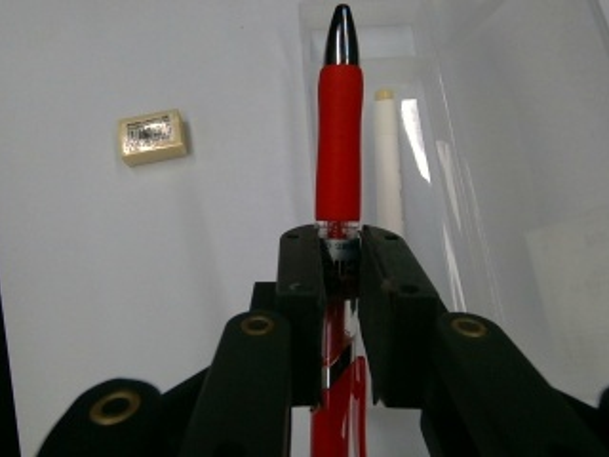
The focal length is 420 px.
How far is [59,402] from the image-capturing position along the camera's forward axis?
0.183 metres

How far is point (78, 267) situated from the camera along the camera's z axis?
0.202m

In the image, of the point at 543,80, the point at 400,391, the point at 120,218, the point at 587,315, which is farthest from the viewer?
the point at 543,80

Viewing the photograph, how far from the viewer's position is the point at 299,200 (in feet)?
0.702

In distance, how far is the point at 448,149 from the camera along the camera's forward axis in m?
0.224

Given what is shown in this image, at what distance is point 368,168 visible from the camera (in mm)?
220

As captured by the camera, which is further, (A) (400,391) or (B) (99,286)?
(B) (99,286)

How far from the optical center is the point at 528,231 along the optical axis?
8.23 inches

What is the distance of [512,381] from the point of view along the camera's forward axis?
5.5 centimetres

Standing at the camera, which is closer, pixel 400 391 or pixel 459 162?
pixel 400 391

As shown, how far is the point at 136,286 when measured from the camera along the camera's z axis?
200 mm

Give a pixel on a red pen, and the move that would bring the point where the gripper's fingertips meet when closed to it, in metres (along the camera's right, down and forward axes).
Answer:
(337,143), offset (0.001, -0.025, -0.021)

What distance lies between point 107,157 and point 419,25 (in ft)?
0.647

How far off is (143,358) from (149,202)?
0.078 metres

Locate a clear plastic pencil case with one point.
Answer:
(503, 162)

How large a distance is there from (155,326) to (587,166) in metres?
0.236

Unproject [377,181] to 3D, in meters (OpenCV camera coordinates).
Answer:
(0.038, -0.024, 0.217)

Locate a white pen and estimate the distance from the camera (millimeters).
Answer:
(385,162), 221 millimeters

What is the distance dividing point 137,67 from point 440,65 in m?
0.177

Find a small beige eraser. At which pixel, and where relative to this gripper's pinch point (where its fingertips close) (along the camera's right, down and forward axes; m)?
(151, 136), offset (-0.086, -0.054, 0.099)

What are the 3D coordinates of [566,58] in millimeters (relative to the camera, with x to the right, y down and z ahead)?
(153, -100, 243)
